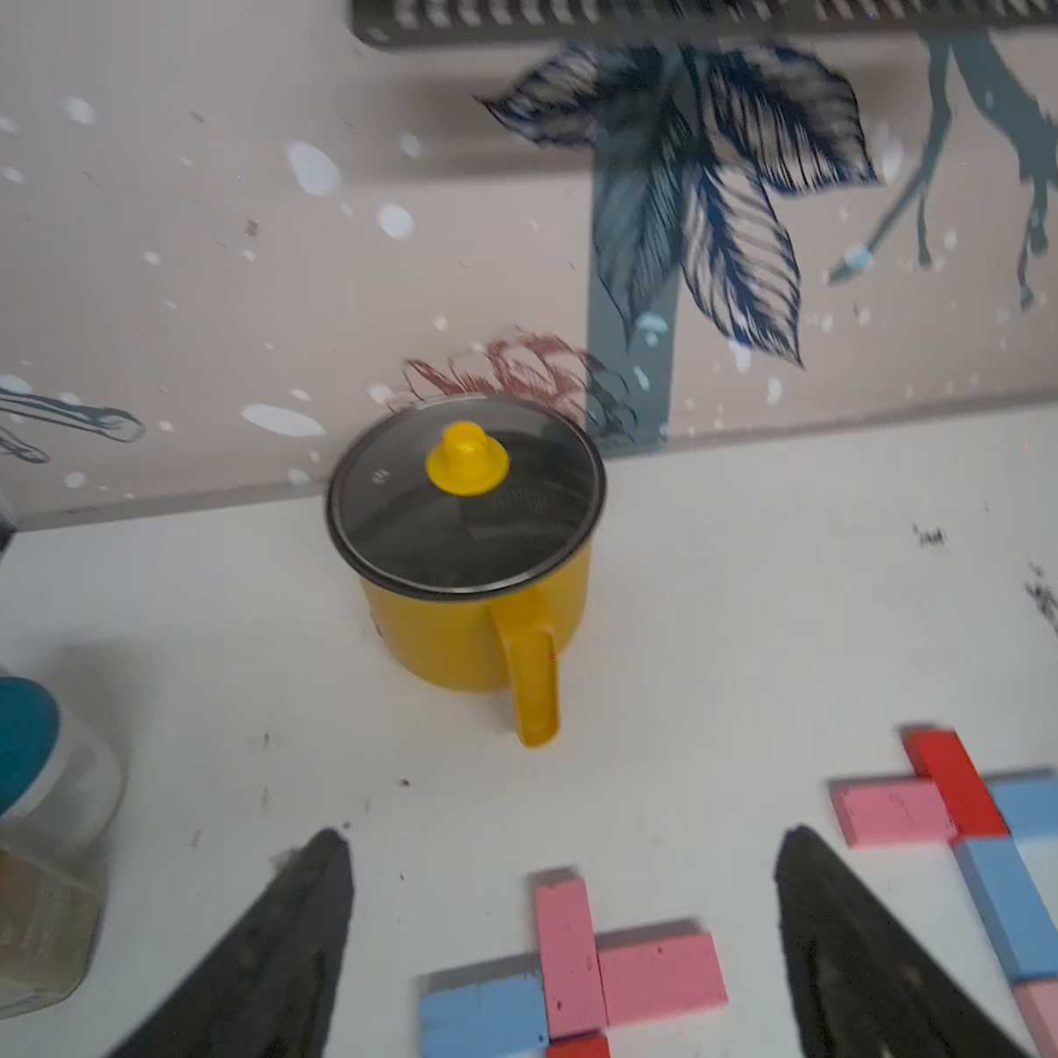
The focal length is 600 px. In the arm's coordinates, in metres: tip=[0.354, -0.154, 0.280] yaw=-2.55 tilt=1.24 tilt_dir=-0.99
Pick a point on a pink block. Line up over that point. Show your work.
Pink block: pixel (659, 979)
Spot straight below the gripper: (551, 1038)
Error right in the picture ≈ 0.054 m
Error up in the picture ≈ 0.021 m
Picture right, in the arm's axes = (cos(yaw), sin(yaw)) = (cos(-2.55), sin(-2.55)) = (-0.830, -0.558)
Picture up, in the arm's axes = (-sin(yaw), cos(yaw)) = (0.558, -0.830)
Move = error right × picture right + error up × picture up = 0.054 × (-0.830, -0.558) + 0.021 × (0.558, -0.830) = (-0.033, -0.048) m
New position = tip + move = (0.354, -0.154) + (-0.033, -0.048) = (0.321, -0.202) m
Length of the move = √((-0.033)² + (-0.048)²) = 0.058 m
Lined up to begin with (within 0.02 m)? 0.058 ≥ 0.02, so no
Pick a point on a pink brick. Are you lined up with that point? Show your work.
Pink brick: pixel (1047, 1011)
Spot straight below the gripper: (551, 1038)
Error right in the picture ≈ 0.242 m
Error up in the picture ≈ 0.009 m
Picture right, in the arm's axes = (cos(yaw), sin(yaw)) = (cos(-2.55), sin(-2.55)) = (-0.830, -0.558)
Picture up, in the arm's axes = (-sin(yaw), cos(yaw)) = (0.558, -0.830)
Move = error right × picture right + error up × picture up = 0.242 × (-0.830, -0.558) + 0.009 × (0.558, -0.830) = (-0.196, -0.143) m
New position = tip + move = (0.354, -0.154) + (-0.196, -0.143) = (0.158, -0.297) m
Length of the move = √((-0.196)² + (-0.143)²) = 0.243 m
Lined up (within 0.02 m)? 0.243 ≥ 0.02, so no
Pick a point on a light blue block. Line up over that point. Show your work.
Light blue block: pixel (1047, 806)
Spot straight below the gripper: (551, 1038)
Error right in the picture ≈ 0.295 m
Error up in the picture ≈ 0.098 m
Picture right, in the arm's axes = (cos(yaw), sin(yaw)) = (cos(-2.55), sin(-2.55)) = (-0.830, -0.558)
Picture up, in the arm's axes = (-sin(yaw), cos(yaw)) = (0.558, -0.830)
Move = error right × picture right + error up × picture up = 0.295 × (-0.830, -0.558) + 0.098 × (0.558, -0.830) = (-0.190, -0.246) m
New position = tip + move = (0.354, -0.154) + (-0.190, -0.246) = (0.164, -0.400) m
Length of the move = √((-0.190)² + (-0.246)²) = 0.311 m
Lined up to begin with (within 0.02 m)? 0.311 ≥ 0.02, so no
